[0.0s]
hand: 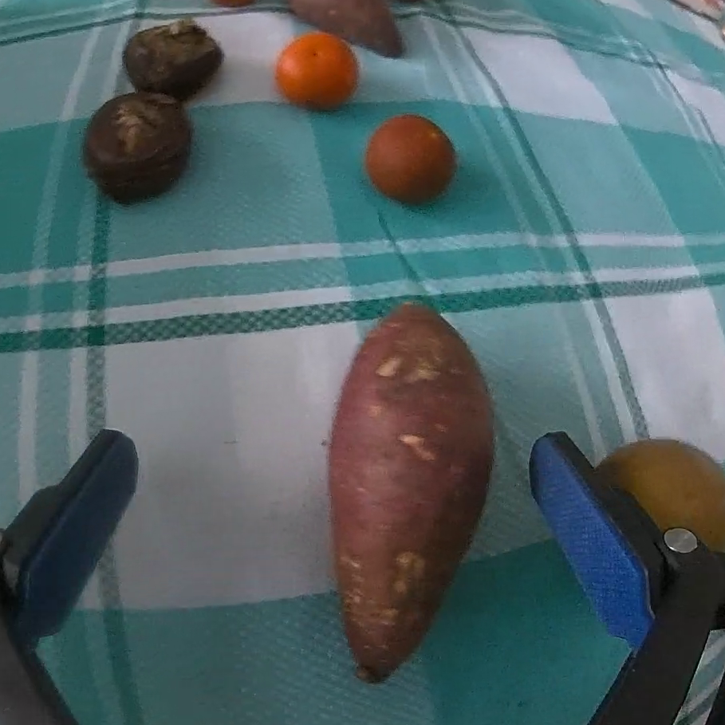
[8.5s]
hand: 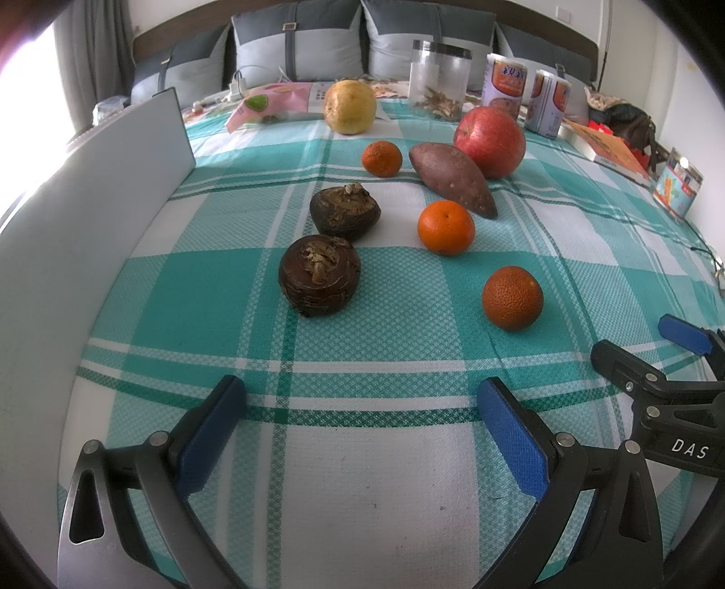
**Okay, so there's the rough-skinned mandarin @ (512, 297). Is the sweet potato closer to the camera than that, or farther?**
farther

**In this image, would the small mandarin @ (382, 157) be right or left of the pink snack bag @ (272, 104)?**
right

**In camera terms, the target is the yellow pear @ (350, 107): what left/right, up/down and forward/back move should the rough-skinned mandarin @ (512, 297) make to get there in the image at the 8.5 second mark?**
left by 0.077 m; up by 0.195 m; forward by 0.124 m

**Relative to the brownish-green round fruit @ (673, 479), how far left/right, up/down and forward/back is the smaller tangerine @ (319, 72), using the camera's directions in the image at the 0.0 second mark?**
left by 0.088 m; up by 0.129 m; forward by 0.081 m

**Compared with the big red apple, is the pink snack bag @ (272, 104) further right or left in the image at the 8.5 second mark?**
left

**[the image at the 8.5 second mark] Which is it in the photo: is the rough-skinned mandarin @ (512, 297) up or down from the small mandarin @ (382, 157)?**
down

